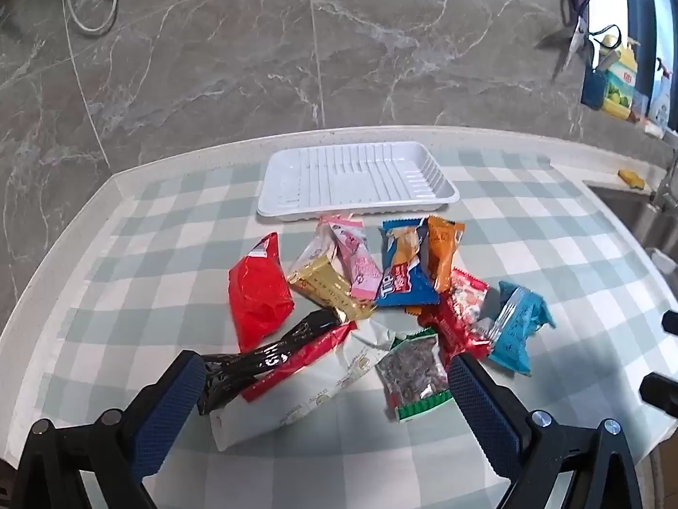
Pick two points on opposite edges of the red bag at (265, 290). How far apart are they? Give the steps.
True span ≈ 6.9 cm
Opposite edges: (228, 299), (288, 285)
Span in pixels = √((288 − 228)² + (299 − 285)²) = 62 px
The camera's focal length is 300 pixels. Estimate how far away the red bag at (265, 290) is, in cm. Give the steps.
Depth = focal length × true span / span in pixels = 300 × 6.9 / 62 = 33.4 cm
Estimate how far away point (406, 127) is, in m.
0.560
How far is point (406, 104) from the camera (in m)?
0.525
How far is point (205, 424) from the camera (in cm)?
25.4
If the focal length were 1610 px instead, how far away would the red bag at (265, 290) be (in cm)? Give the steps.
Depth = focal length × true span / span in pixels = 1610 × 6.9 / 62 = 179.2 cm
